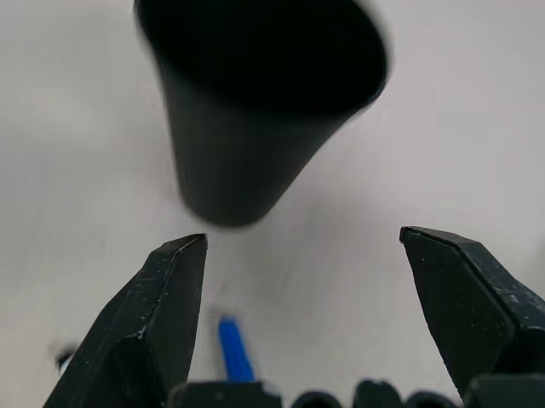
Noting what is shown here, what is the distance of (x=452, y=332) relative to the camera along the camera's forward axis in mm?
76

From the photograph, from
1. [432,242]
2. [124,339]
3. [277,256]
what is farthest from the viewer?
[277,256]

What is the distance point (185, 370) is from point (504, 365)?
0.213ft

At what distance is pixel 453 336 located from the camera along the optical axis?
0.248 ft

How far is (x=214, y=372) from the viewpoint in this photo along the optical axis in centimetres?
17.7

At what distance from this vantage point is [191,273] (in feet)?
0.278

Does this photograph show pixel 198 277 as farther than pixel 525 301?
Yes

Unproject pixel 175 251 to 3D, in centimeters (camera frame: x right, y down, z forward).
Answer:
(-2.3, 1.1, 7.9)

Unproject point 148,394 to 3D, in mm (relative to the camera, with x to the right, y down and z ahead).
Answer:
(-23, 35, 62)

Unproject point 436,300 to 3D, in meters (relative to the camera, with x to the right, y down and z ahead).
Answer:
(0.041, 0.024, 0.084)

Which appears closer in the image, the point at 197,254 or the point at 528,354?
the point at 528,354

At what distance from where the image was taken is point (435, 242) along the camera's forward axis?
8.5 cm

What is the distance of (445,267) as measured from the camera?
0.080 metres

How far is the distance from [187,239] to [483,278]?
0.071 m

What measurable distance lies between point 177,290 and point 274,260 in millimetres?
140

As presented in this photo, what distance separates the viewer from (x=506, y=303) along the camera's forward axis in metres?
0.062

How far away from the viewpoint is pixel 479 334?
0.220 ft

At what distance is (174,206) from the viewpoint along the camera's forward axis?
0.676ft

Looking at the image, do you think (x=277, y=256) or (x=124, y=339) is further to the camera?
(x=277, y=256)

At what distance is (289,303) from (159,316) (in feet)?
0.480

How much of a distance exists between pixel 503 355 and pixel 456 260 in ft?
0.069

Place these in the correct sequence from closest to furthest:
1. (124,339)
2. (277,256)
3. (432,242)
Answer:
(124,339), (432,242), (277,256)
